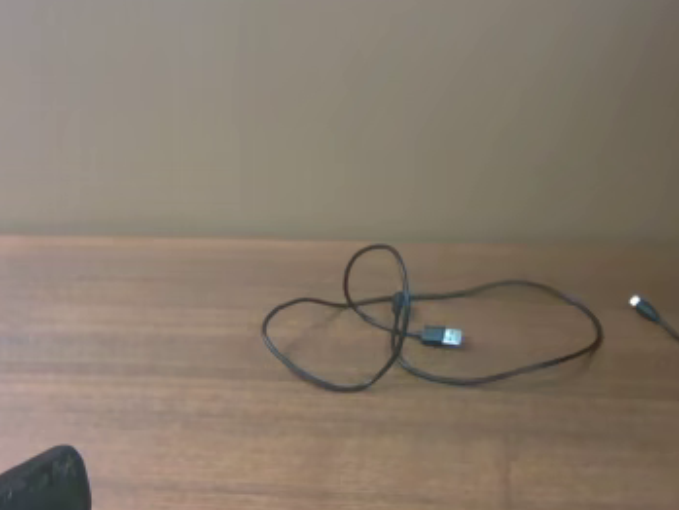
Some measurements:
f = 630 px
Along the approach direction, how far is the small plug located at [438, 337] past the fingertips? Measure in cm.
32.8
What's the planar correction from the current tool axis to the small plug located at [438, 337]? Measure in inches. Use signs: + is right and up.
(1.1, -7.2)
